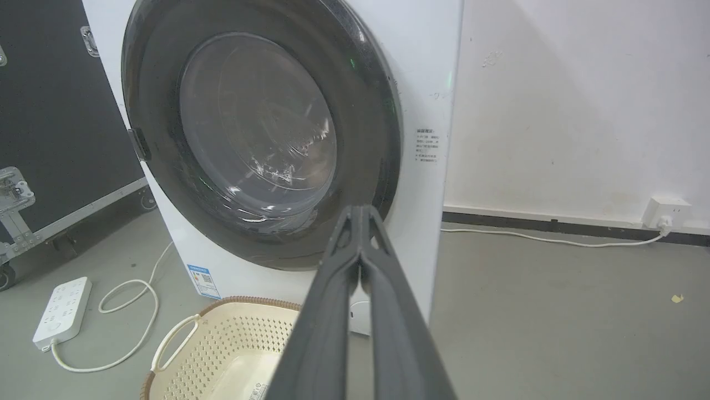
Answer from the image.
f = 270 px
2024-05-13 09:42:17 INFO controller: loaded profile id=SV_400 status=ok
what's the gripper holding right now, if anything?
nothing

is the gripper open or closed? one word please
closed

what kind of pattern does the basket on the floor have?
it's covered in rows of small holes.

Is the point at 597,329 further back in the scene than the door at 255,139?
Yes.

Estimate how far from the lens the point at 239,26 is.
About 14.0 inches.

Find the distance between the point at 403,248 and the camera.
About 18.2 inches.

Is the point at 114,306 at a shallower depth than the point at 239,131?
No.

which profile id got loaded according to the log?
SV_400

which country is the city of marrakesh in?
marrakesh is in morocco.

